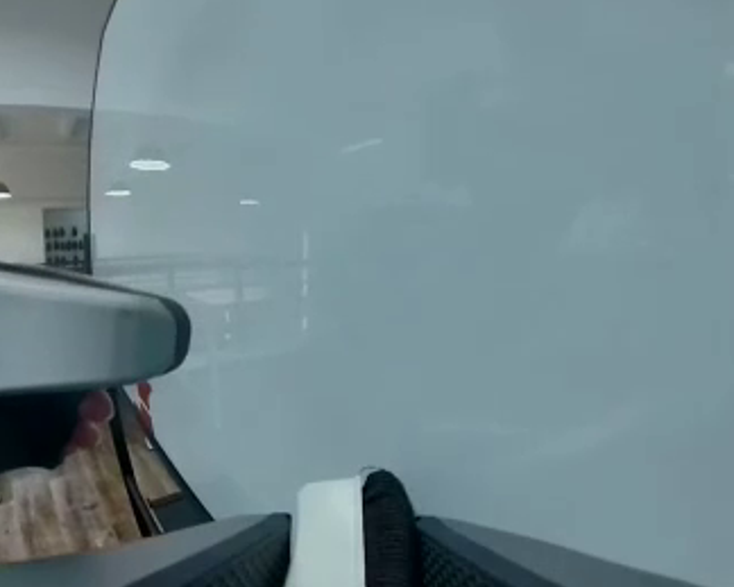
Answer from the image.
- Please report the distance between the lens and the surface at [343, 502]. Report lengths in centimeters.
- 9.5 centimeters
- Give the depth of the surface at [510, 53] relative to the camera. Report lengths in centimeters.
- 9.1 centimeters
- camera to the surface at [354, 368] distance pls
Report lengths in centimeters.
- 14.2 centimeters
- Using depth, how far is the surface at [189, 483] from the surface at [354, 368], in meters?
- 0.334 meters
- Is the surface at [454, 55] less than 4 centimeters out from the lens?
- No
